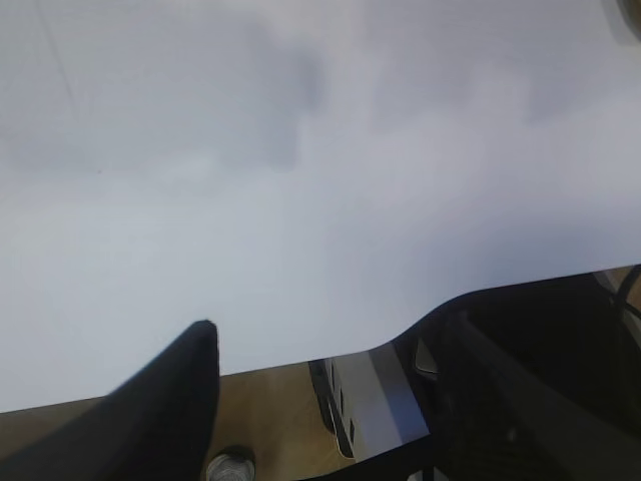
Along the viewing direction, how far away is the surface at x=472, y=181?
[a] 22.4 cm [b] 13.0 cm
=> [a]
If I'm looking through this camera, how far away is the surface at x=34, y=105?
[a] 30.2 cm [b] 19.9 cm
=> [b]
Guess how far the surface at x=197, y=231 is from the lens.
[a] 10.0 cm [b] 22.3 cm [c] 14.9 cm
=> [b]
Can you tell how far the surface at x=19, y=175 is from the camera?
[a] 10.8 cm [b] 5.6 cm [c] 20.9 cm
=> [c]
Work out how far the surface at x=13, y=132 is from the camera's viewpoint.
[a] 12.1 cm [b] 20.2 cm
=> [b]
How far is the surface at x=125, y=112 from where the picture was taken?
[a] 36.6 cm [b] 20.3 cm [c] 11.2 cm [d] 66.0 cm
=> [b]
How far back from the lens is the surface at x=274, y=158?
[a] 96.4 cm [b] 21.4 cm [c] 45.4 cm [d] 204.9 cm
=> [b]
